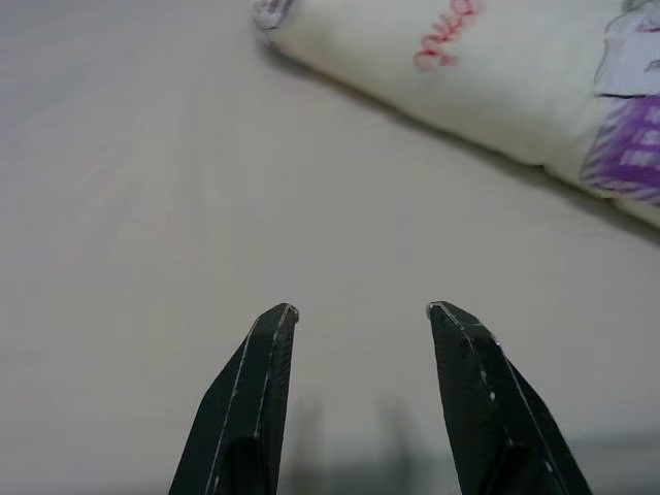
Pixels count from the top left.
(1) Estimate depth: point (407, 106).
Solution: Close to 0.40 m.
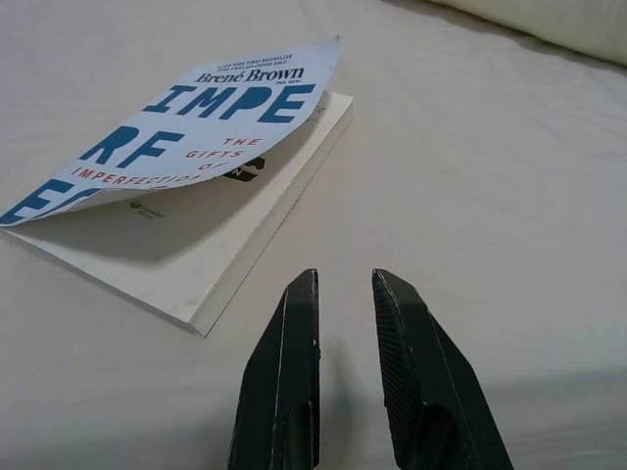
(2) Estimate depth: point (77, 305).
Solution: Close to 0.19 m.
